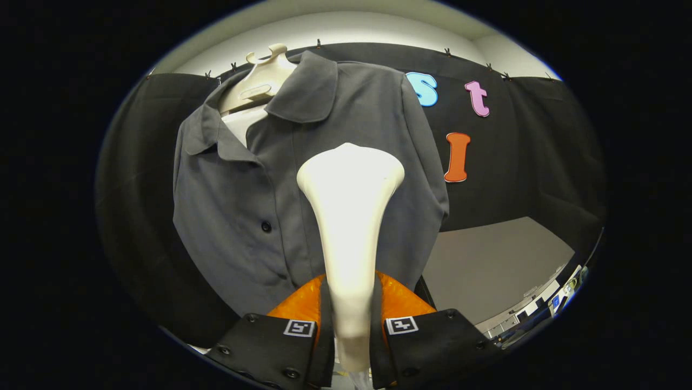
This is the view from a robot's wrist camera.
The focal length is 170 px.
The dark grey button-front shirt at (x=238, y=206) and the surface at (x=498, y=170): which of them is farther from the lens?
The surface at (x=498, y=170) is farther.
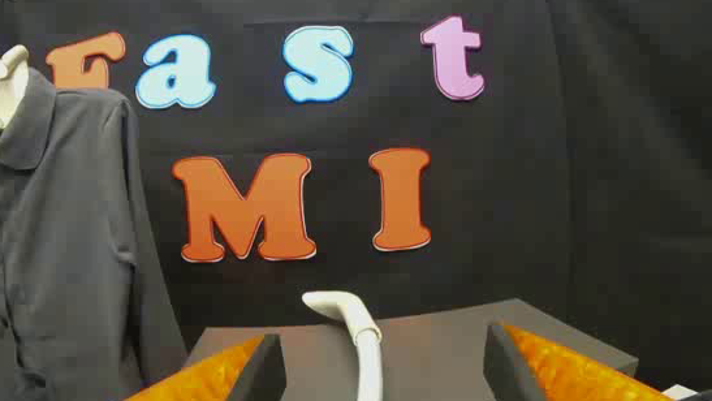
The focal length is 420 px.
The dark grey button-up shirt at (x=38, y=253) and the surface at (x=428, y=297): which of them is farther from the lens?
The surface at (x=428, y=297) is farther.
